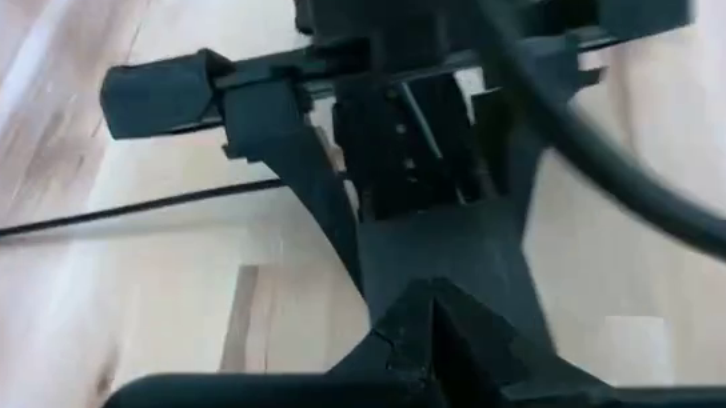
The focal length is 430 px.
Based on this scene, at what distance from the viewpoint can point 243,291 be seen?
0.637 feet

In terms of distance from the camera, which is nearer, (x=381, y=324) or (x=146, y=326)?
(x=381, y=324)

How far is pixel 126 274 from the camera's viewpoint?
20.9 centimetres

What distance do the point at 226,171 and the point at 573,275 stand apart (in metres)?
0.171

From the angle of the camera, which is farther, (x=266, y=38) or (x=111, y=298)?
(x=266, y=38)

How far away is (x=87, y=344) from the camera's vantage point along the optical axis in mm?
197

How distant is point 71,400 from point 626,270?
0.239 meters

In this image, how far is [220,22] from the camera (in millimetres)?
277

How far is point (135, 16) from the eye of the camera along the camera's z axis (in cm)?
29.3

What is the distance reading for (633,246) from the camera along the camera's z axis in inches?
6.77

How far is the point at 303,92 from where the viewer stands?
0.484ft

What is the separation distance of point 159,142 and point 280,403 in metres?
0.237

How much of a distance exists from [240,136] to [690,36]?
0.225 metres

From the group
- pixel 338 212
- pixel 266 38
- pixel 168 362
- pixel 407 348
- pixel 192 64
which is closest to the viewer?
pixel 407 348

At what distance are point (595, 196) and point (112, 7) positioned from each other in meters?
0.321

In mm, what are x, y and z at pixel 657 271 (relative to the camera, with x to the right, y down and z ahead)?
(119, 27, 166)

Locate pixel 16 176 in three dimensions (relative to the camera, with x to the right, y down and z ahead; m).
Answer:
(-0.190, -0.015, 0.247)

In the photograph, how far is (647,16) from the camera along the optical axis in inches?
5.12

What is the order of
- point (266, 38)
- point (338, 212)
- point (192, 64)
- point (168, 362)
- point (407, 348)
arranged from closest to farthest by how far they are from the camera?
point (407, 348)
point (192, 64)
point (338, 212)
point (168, 362)
point (266, 38)

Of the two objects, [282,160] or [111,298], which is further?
[111,298]

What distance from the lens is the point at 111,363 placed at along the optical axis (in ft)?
0.627

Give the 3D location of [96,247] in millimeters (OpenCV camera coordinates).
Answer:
(-131, 21, 218)

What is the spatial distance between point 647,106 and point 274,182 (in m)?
0.183
